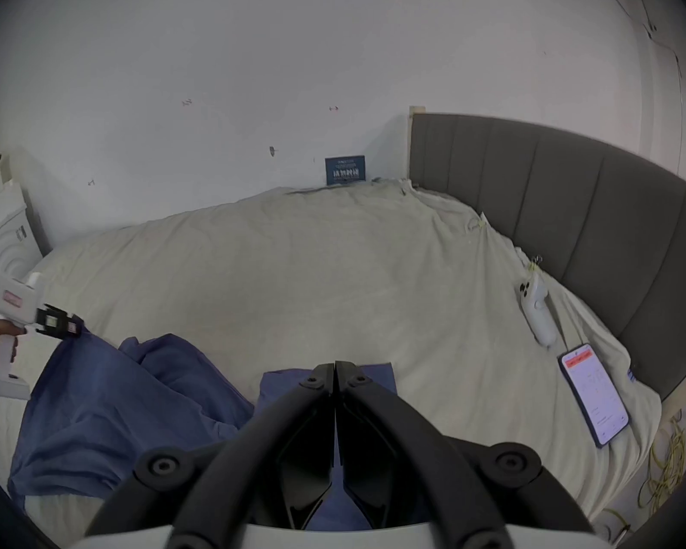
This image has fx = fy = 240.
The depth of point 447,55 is 75.8 centimetres.
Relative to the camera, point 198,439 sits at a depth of 20.7 centimetres.
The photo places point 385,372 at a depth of 28.9 centimetres.
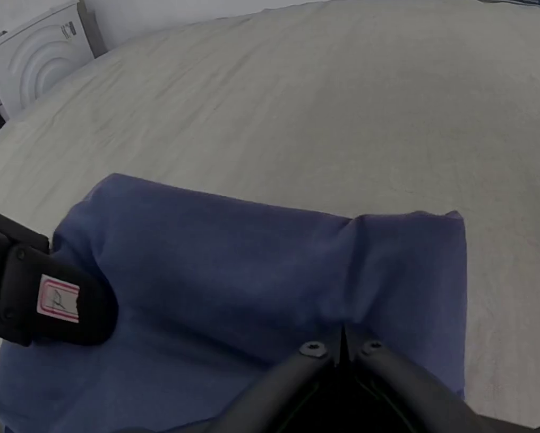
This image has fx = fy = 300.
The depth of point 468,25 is 35.6 centimetres.
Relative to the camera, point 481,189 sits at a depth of 15.4 centimetres.
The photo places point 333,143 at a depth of 22.1 centimetres.
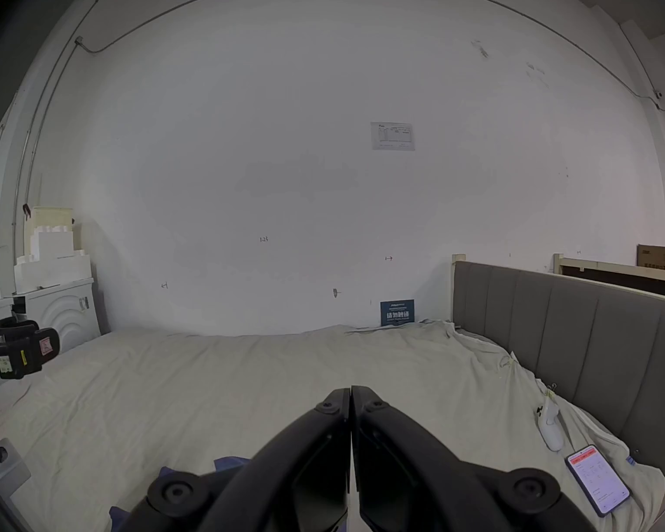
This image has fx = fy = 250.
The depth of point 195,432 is 43.7 centimetres.
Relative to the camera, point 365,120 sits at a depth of 114.6 centimetres.
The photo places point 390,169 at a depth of 116.6 centimetres.
